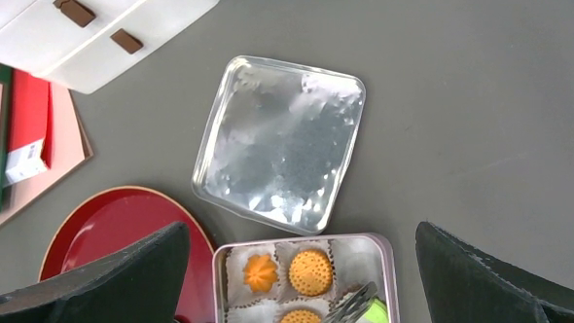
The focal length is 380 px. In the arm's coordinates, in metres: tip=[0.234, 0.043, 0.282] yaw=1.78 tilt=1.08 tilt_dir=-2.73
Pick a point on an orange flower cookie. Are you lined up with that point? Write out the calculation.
Orange flower cookie: pixel (260, 269)
Spot straight below the gripper: (393, 238)
Error right in the picture ≈ -0.146 m
Error up in the picture ≈ -0.036 m
Picture right, in the arm's axes = (cos(yaw), sin(yaw)) = (cos(1.78), sin(1.78)) = (-0.208, 0.978)
Picture up, in the arm's axes = (-sin(yaw), cos(yaw)) = (-0.978, -0.208)
Move = error right × picture right + error up × picture up = -0.146 × (-0.208, 0.978) + (-0.036) × (-0.978, -0.208) = (0.066, -0.135) m
Goal = tip + move = (0.234, 0.043) + (0.066, -0.135) = (0.300, -0.092) m
Distance to move = √(0.066² + (-0.135)²) = 0.150 m
Lined up (within 0.02 m)? 0.150 ≥ 0.02, so no
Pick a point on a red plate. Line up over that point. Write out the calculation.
Red plate: pixel (122, 214)
Spot straight below the gripper: (393, 238)
Error right in the picture ≈ -0.362 m
Error up in the picture ≈ 0.031 m
Picture right, in the arm's axes = (cos(yaw), sin(yaw)) = (cos(1.78), sin(1.78)) = (-0.208, 0.978)
Picture up, in the arm's axes = (-sin(yaw), cos(yaw)) = (-0.978, -0.208)
Move = error right × picture right + error up × picture up = -0.362 × (-0.208, 0.978) + 0.031 × (-0.978, -0.208) = (0.045, -0.360) m
Goal = tip + move = (0.234, 0.043) + (0.045, -0.360) = (0.279, -0.317) m
Distance to move = √(0.045² + (-0.360)²) = 0.363 m
Lined up to begin with (within 0.02 m)? 0.363 ≥ 0.02, so no
